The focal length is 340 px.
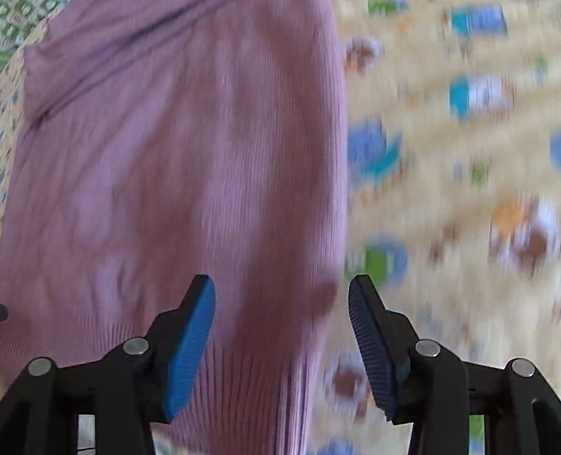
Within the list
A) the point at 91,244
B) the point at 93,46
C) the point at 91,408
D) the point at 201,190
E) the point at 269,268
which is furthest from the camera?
the point at 93,46

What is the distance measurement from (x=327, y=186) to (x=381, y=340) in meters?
0.08

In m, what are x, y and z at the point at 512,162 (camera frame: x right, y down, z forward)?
(0.097, -0.025, 0.116)

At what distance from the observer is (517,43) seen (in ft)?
0.41

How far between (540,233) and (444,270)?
0.04 meters

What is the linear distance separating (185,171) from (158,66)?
0.15 m

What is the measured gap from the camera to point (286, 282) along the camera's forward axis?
0.14 m

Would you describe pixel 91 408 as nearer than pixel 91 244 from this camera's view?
Yes

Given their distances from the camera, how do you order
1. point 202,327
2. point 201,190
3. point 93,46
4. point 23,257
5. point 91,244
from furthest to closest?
1. point 93,46
2. point 23,257
3. point 91,244
4. point 201,190
5. point 202,327

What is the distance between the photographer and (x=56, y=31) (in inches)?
15.36

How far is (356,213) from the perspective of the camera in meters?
0.14

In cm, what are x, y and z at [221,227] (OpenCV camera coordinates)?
(-3.0, 0.0, 17.2)

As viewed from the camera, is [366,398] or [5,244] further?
[5,244]

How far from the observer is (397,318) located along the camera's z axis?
9.1cm

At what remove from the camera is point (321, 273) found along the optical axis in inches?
5.41

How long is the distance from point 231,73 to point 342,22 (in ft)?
0.27

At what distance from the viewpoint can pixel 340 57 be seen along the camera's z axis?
0.561 ft

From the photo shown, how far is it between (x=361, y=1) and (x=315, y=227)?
15.5cm

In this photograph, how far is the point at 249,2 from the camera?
23.5 centimetres

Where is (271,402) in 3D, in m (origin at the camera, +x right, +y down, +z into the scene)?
(-0.004, 0.074, 0.130)

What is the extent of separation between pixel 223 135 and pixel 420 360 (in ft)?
0.55

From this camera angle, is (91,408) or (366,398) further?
(366,398)

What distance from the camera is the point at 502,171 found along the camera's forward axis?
118 mm
